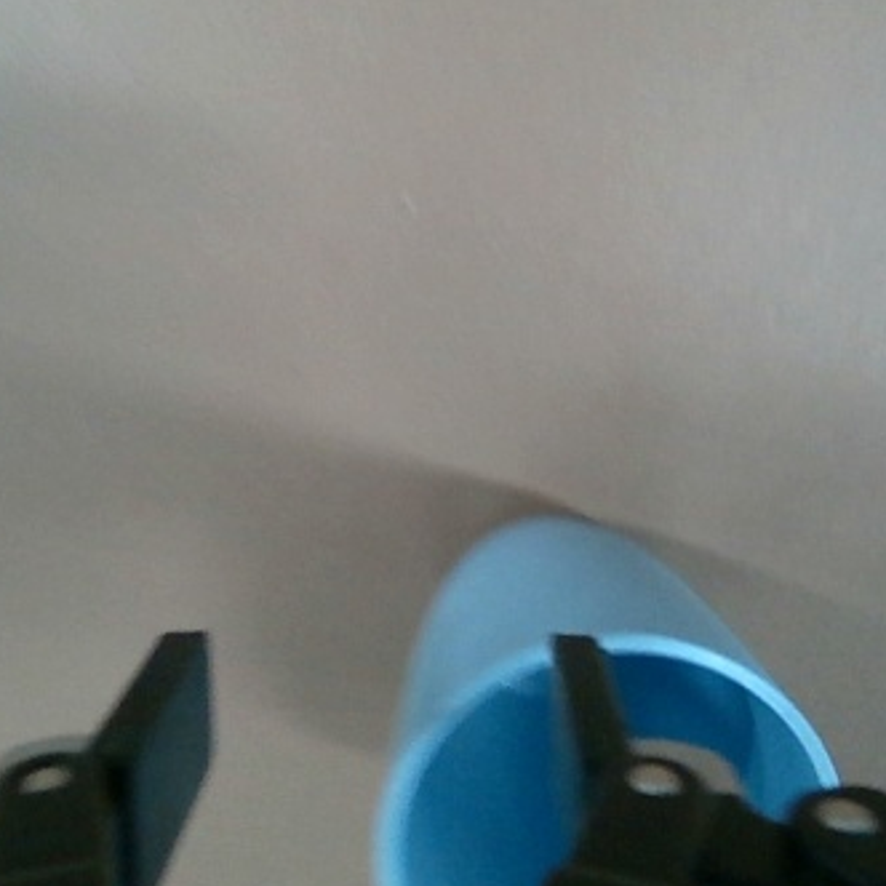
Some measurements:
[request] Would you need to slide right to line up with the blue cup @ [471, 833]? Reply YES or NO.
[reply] YES
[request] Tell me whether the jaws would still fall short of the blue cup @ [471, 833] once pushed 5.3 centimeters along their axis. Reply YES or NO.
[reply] NO
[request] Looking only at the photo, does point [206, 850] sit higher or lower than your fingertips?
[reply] lower
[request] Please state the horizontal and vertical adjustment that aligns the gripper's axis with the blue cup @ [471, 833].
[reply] 1.6 centimeters to the right, 3.8 centimeters down
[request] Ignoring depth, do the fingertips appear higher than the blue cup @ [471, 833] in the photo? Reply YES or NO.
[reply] YES
